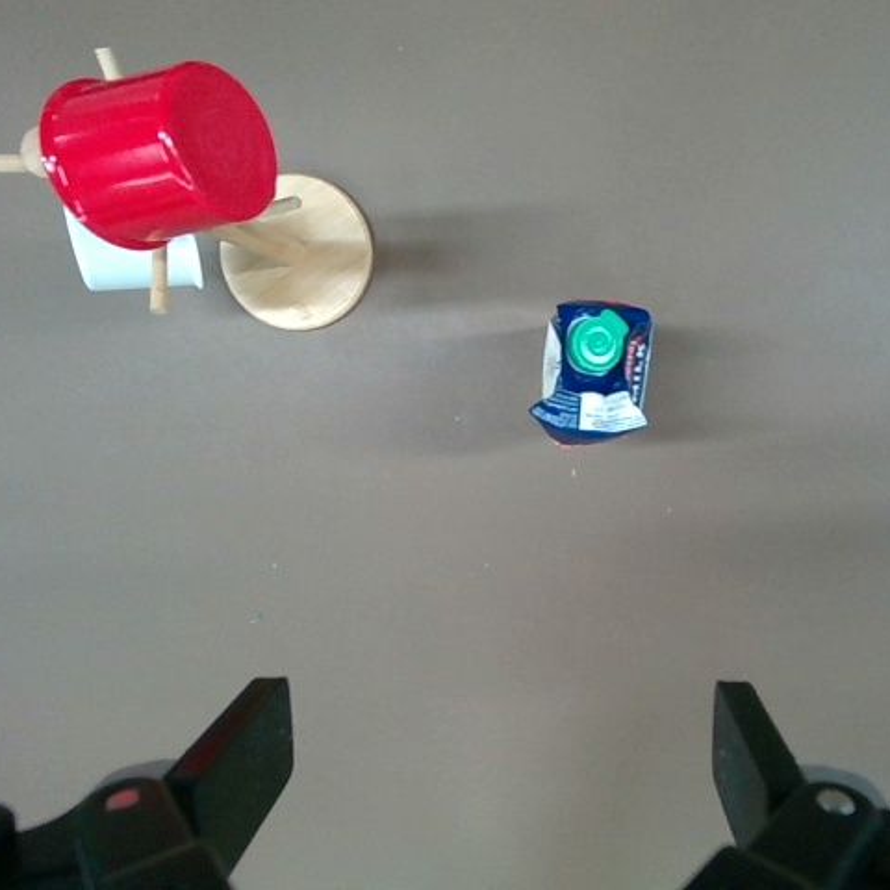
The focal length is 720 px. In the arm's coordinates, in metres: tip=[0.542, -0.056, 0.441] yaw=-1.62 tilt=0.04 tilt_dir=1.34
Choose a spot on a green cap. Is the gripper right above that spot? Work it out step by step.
Green cap: at (597, 338)
Spot straight below the gripper: (557, 483)
Offset right in the picture ≈ 0.030 m
Offset up in the picture ≈ 0.106 m
Picture right, in the arm's axes = (cos(yaw), sin(yaw)) = (cos(-1.62), sin(-1.62)) = (-0.049, -0.999)
Picture up, in the arm's axes = (-sin(yaw), cos(yaw)) = (0.999, -0.049)
Move = offset right × picture right + offset up × picture up = 0.030 × (-0.049, -0.999) + 0.106 × (0.999, -0.049) = (0.104, -0.035) m
Target = tip + move = (0.542, -0.056) + (0.104, -0.035) = (0.646, -0.091) m
Distance to move = √(0.104² + (-0.035)²) = 0.110 m
Lined up (within 0.02 m)? 0.110 ≥ 0.02, so no
